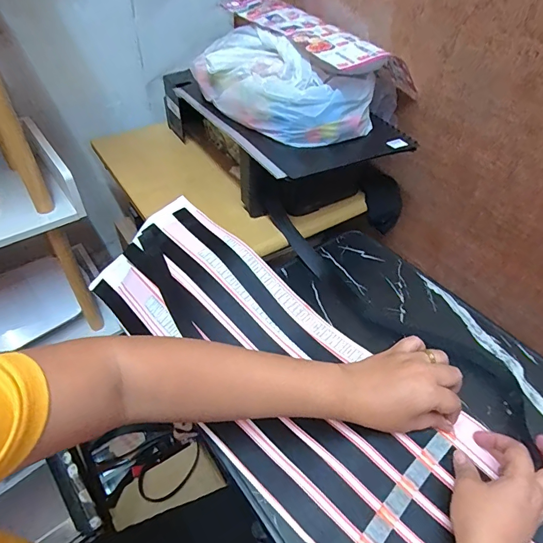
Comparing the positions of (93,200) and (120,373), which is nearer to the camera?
(120,373)

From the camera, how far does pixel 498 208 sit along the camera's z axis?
2.016ft

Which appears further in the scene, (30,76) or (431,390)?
(30,76)

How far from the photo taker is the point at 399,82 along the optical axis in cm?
65.3

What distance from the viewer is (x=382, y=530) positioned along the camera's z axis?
0.379 m

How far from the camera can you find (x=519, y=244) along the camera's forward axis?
61.1 centimetres

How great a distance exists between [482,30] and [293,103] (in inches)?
10.74

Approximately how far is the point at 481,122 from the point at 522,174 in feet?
0.318

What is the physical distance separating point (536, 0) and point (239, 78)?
0.386 metres

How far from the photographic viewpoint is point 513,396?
47.7 cm

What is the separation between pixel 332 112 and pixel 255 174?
137 mm

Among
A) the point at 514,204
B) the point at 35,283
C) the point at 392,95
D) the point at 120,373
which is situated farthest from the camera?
the point at 35,283

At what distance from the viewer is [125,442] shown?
3.263ft

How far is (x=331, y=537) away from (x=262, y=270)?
0.325 m

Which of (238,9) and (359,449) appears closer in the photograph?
(359,449)

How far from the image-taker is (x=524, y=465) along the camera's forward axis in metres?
0.368

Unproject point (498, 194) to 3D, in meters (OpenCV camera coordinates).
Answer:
(0.341, -0.116, 0.606)

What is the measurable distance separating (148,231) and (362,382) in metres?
0.397

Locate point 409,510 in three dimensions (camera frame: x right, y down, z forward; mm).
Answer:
(135, 234, 394)

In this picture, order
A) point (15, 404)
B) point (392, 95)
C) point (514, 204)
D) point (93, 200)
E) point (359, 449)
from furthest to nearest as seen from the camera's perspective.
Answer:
1. point (93, 200)
2. point (392, 95)
3. point (514, 204)
4. point (359, 449)
5. point (15, 404)

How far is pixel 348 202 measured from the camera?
26.87 inches

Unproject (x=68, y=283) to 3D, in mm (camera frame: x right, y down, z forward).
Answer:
(-455, 26, 906)

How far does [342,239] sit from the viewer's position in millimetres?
668
